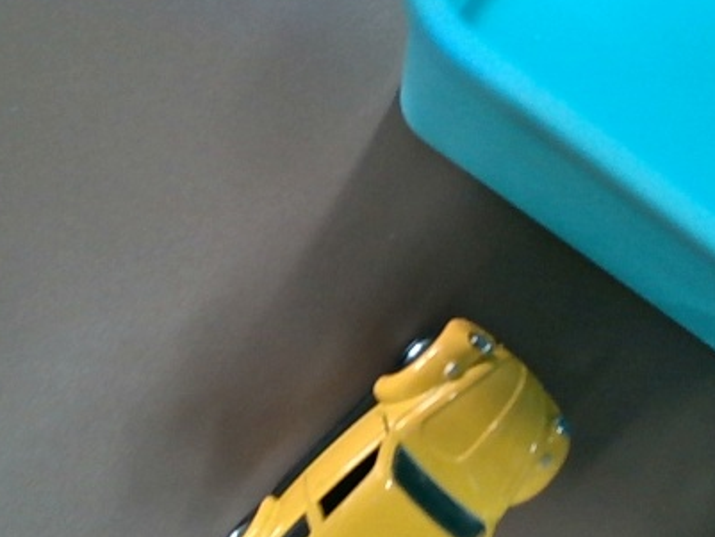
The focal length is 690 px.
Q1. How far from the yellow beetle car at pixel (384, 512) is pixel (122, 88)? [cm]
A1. 12.2 cm

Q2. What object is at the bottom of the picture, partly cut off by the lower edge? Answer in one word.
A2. Car

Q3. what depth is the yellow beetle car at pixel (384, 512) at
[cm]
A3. 15.4 cm

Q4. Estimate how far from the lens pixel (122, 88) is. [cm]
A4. 17.6 cm

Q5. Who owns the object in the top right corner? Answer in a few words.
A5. Can't tell from the photo

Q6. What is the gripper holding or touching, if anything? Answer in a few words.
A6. Nothing visible; no gripper in view

